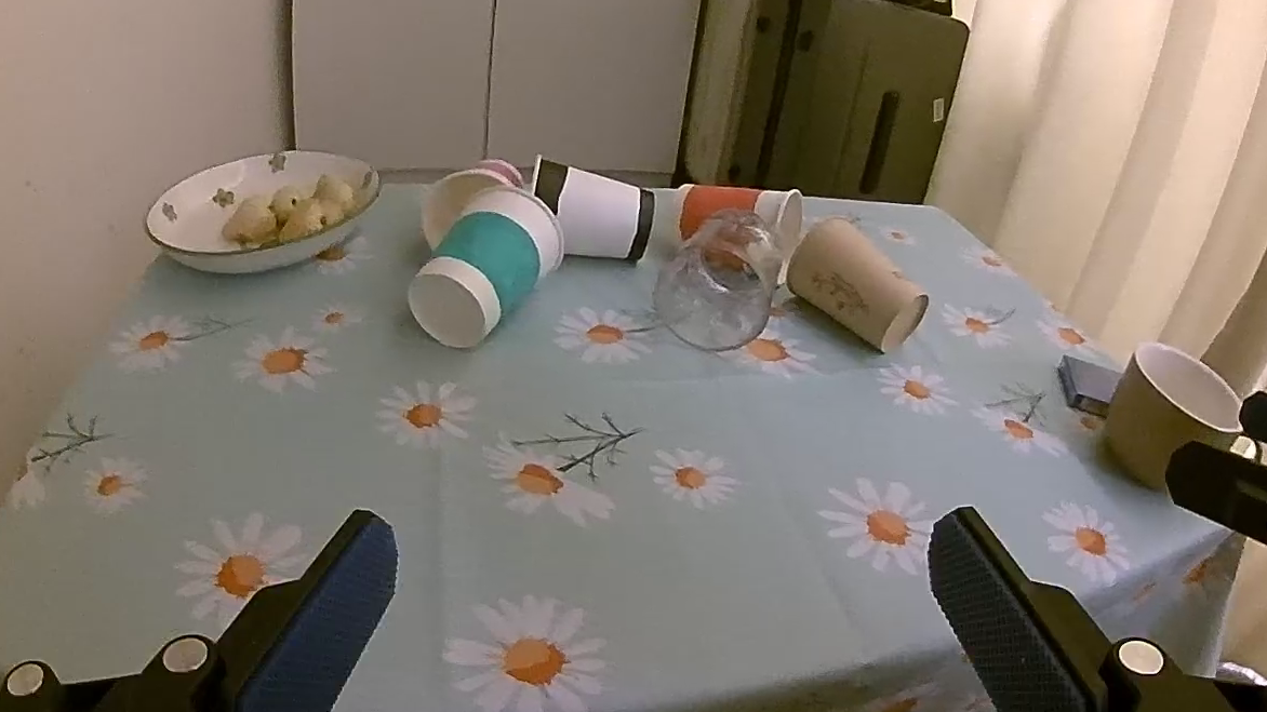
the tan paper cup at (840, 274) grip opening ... 2.3 inches.
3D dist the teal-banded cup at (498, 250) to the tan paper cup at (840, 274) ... 9.0 inches.
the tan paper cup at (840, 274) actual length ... 4.0 inches.
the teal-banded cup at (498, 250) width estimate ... 2.5 inches.
